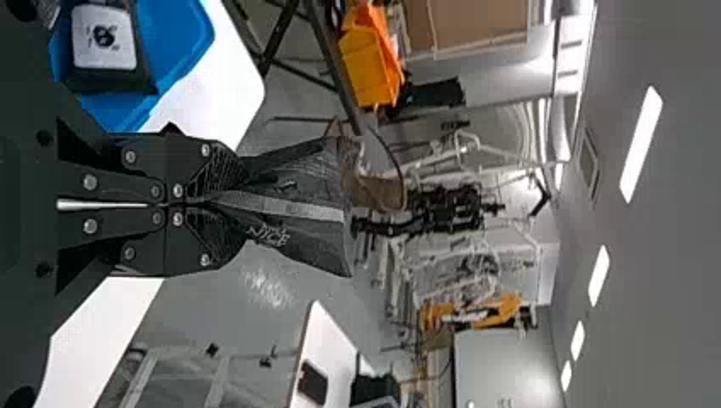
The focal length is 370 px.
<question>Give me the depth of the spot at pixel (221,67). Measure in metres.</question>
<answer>About 0.688 metres from the camera.</answer>
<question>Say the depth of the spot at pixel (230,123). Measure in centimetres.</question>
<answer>Looks like 69.3 centimetres.</answer>
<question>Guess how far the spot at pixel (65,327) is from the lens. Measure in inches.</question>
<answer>Maybe 15.2 inches.</answer>
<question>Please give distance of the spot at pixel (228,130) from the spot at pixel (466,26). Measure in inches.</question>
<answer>That's roughly 116.2 inches.</answer>
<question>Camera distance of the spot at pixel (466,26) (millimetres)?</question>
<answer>The depth is 3074 millimetres.</answer>
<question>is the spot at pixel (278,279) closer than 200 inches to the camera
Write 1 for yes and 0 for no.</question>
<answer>1</answer>
